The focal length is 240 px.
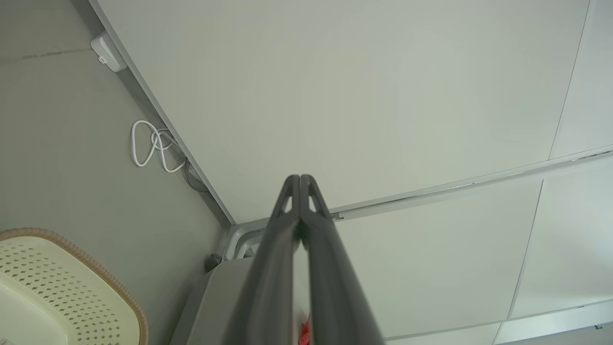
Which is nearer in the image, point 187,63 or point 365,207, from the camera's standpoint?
point 187,63

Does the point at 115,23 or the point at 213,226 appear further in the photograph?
the point at 213,226

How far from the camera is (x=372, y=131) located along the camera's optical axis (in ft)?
2.37

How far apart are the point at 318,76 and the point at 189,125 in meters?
0.42

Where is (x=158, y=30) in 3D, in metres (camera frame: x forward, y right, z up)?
(0.586, -0.382, 0.351)

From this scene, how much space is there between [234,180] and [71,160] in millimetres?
430

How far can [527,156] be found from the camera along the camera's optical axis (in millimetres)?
755

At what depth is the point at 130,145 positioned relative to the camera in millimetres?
641

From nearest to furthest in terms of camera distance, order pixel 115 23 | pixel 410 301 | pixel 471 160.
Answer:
pixel 115 23 < pixel 471 160 < pixel 410 301

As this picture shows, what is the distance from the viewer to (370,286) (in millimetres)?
1110

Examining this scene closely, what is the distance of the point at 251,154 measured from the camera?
769 millimetres

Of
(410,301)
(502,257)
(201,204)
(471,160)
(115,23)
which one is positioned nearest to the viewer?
(115,23)

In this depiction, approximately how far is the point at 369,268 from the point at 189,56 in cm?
105.7

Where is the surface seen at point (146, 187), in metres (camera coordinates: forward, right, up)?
(0.659, -0.460, -0.061)

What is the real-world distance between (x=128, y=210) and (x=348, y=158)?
0.64 meters

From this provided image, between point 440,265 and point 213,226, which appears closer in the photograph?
point 213,226

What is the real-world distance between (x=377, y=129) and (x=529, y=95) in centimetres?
44.9

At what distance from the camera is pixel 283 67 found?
631mm

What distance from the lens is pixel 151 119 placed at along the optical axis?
740mm

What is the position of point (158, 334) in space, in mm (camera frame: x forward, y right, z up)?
(570, -375, -429)

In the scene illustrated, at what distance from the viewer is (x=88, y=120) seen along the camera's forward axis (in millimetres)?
541

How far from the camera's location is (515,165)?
773 mm

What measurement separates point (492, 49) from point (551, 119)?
1.071 feet
